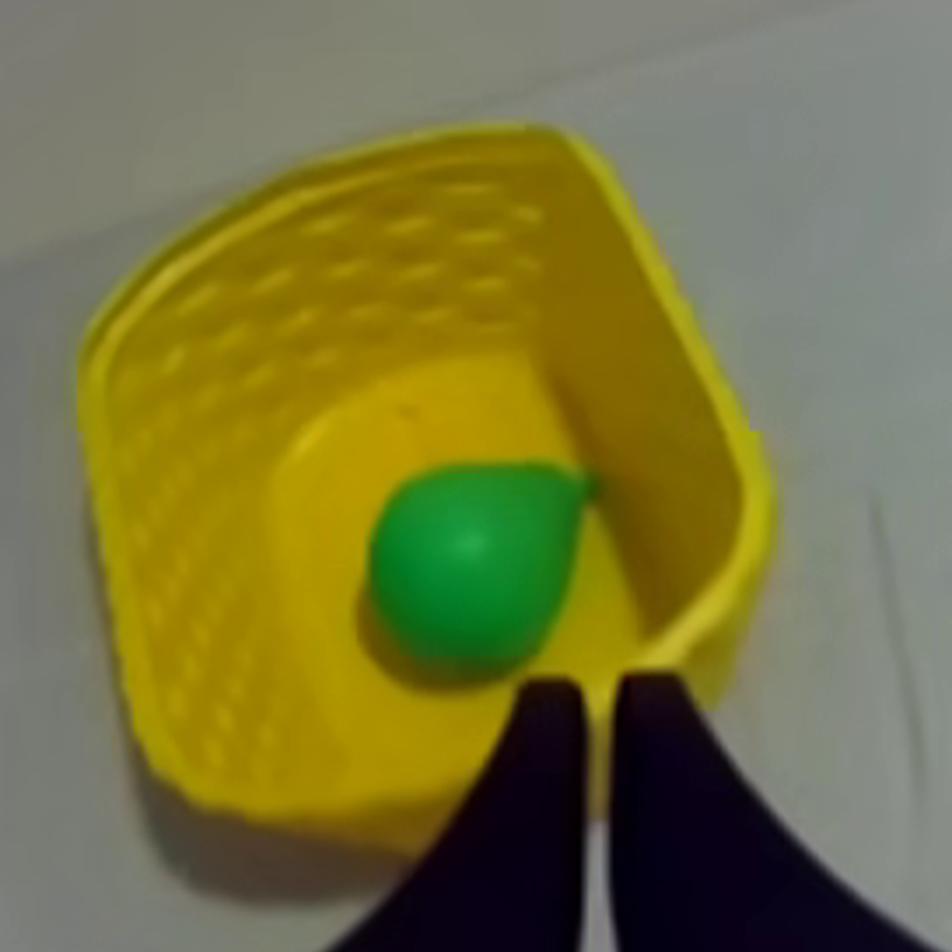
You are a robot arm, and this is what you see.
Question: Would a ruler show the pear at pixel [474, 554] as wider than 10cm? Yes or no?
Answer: No

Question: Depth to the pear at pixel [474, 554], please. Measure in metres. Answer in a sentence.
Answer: From the lens, the pear at pixel [474, 554] is about 0.441m away.

